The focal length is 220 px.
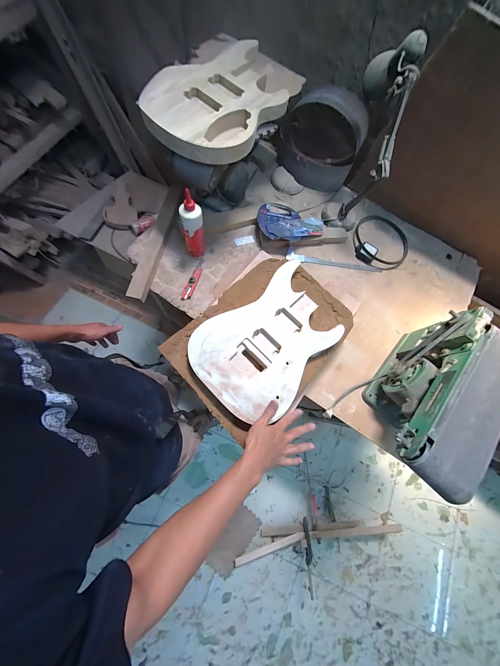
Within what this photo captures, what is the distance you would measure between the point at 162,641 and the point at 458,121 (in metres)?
2.33

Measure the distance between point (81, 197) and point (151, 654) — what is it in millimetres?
2331

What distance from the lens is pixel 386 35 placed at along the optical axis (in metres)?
0.66

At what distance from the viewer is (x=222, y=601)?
106.1 cm

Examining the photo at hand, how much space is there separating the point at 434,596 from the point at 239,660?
101.4 cm

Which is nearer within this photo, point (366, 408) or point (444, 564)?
point (366, 408)

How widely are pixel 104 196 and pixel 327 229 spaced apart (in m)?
1.24

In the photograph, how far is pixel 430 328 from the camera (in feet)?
2.24

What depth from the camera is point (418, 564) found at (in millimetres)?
1157

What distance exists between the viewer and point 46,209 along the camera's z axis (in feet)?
3.96

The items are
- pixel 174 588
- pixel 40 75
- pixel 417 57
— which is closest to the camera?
pixel 174 588

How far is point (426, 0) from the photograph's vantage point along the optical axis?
599 mm

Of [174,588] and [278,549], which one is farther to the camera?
[278,549]

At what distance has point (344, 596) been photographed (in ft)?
3.57

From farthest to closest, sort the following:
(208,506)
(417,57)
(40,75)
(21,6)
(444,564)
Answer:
1. (444,564)
2. (40,75)
3. (21,6)
4. (417,57)
5. (208,506)

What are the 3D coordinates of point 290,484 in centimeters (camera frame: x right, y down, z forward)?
(23.0, 86.1, 123.5)

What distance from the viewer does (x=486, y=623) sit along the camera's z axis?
1096 millimetres

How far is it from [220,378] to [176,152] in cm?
59.3

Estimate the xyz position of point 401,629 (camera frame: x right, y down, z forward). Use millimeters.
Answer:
(748, 1463, 1068)

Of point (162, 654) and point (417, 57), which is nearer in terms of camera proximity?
point (417, 57)

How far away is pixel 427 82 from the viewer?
606 millimetres

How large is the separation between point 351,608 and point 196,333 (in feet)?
5.24

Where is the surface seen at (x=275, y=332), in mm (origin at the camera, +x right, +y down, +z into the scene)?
(70, -2, 584)
